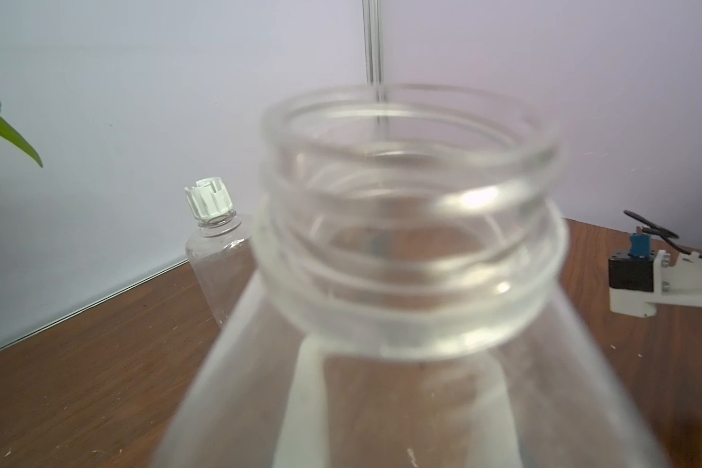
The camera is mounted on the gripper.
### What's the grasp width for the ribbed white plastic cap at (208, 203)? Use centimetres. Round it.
3

